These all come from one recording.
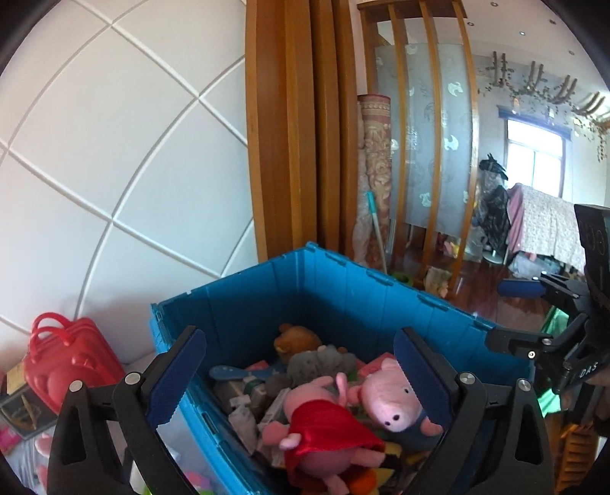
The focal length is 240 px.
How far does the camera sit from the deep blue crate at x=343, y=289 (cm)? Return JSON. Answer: {"result_cm": 53}
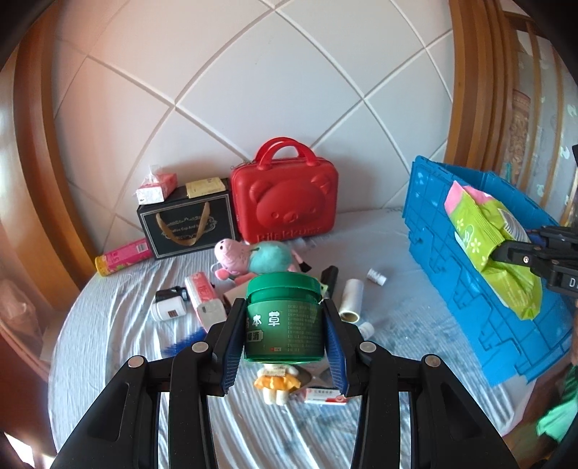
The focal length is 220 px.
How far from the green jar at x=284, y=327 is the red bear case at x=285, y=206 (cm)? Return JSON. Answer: {"result_cm": 51}
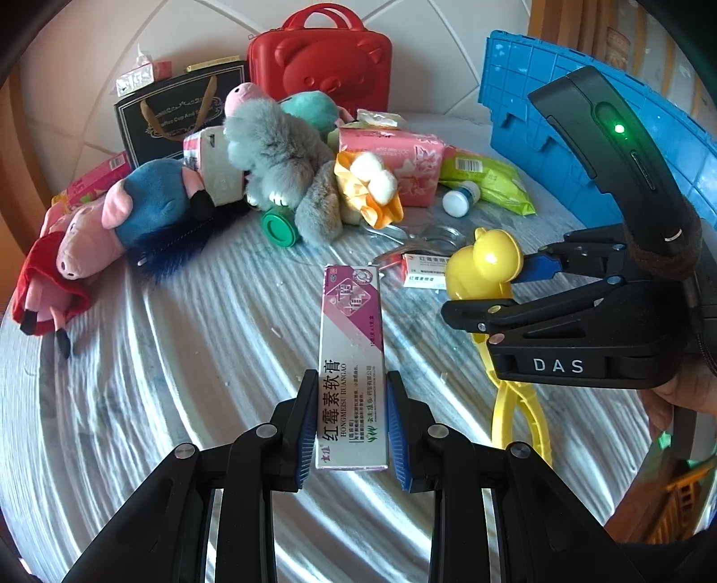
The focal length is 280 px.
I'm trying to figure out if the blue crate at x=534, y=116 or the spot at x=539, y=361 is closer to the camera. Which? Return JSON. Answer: {"result": "spot at x=539, y=361"}
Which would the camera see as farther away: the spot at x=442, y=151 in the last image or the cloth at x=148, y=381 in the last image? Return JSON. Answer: {"result": "spot at x=442, y=151 in the last image"}
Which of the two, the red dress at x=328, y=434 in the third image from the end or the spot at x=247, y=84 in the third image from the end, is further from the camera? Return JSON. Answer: {"result": "spot at x=247, y=84 in the third image from the end"}
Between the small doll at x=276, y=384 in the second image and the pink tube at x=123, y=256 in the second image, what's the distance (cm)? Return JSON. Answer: {"result_cm": 58}
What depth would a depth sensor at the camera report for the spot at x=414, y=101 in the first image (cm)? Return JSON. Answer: {"result_cm": 104}
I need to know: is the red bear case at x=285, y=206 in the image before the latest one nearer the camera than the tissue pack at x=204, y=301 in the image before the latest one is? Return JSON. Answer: {"result": false}
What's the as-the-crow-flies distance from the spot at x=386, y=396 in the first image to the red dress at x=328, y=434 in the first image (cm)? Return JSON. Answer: {"result_cm": 8}
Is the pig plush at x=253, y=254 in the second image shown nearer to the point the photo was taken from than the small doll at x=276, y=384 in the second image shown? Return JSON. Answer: {"result": false}
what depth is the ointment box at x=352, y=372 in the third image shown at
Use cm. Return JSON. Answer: {"result_cm": 12}
